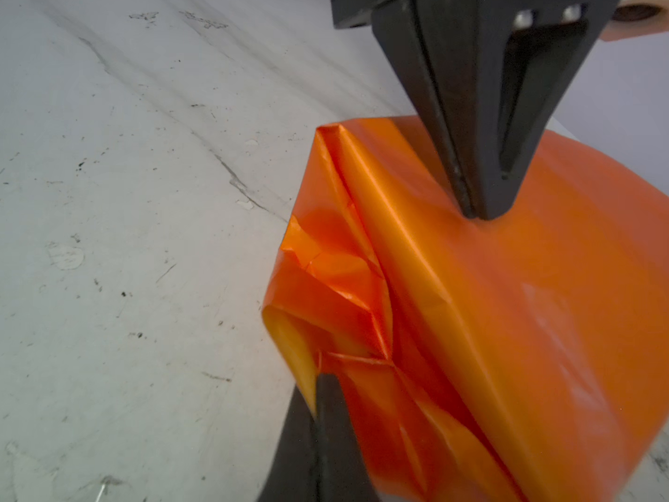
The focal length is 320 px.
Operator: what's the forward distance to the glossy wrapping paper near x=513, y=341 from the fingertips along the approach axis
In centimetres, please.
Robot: 1.0
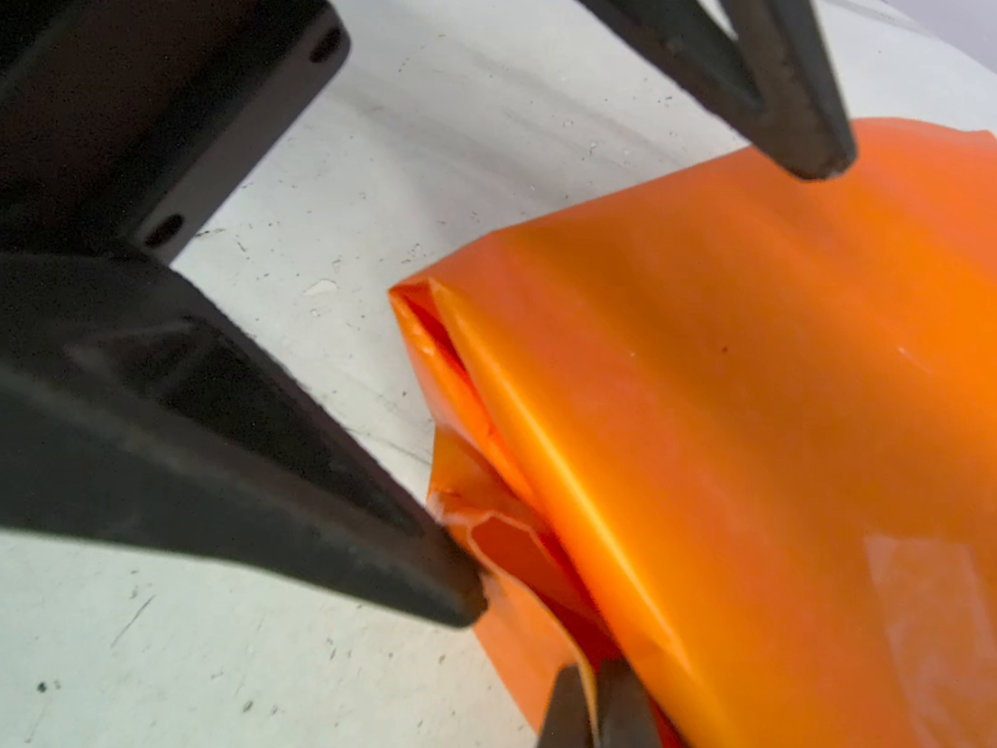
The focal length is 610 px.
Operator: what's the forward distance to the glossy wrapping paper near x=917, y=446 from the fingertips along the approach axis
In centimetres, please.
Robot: 3.4
